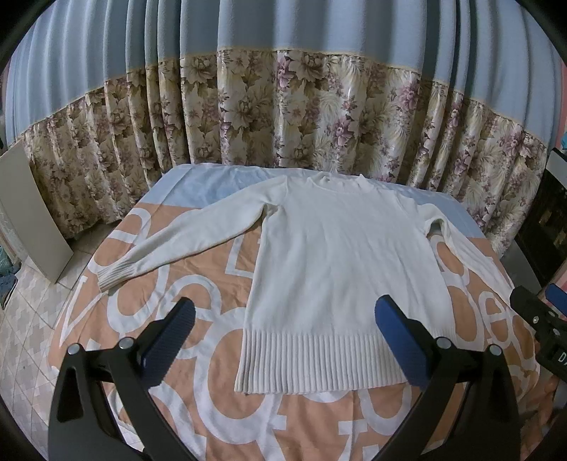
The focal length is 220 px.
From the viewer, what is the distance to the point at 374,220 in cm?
47.8

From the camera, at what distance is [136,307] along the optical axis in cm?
28.5

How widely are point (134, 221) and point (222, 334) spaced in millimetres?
361

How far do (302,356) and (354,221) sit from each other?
319mm

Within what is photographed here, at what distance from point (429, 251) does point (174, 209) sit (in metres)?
0.599

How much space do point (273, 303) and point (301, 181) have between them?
37.3 centimetres

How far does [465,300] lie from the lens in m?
0.311

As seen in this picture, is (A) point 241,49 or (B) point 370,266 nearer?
(B) point 370,266

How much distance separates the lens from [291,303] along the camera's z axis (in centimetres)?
31.5

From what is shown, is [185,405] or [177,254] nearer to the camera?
[185,405]

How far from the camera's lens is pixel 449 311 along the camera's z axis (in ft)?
0.941

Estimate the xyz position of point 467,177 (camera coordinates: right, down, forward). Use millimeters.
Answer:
(830, -251, 701)

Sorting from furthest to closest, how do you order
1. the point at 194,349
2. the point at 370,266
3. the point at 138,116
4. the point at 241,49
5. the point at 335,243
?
the point at 138,116
the point at 241,49
the point at 335,243
the point at 370,266
the point at 194,349

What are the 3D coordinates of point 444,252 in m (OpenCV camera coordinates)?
(0.380, 0.046, 0.415)

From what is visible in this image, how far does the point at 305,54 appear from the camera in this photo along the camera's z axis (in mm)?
566

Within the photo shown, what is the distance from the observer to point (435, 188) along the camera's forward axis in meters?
0.746

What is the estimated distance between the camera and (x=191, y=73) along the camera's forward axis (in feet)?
1.948
